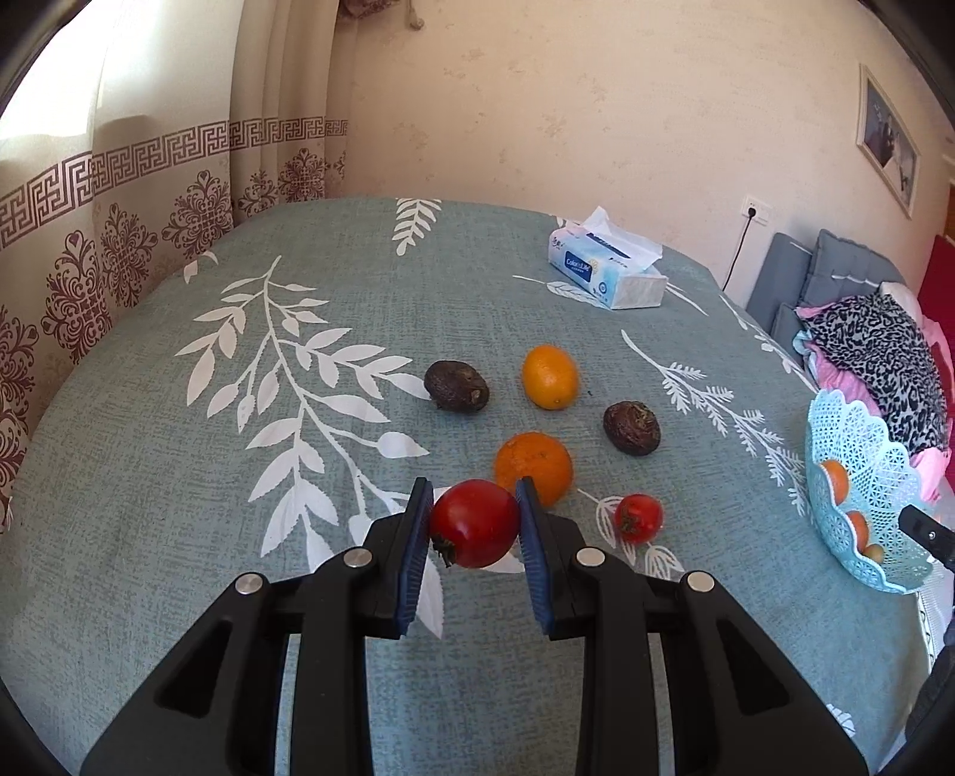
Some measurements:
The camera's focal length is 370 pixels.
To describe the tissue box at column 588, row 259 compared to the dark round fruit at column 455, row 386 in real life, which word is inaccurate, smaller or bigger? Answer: smaller
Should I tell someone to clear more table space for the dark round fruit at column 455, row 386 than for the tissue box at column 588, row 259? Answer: no
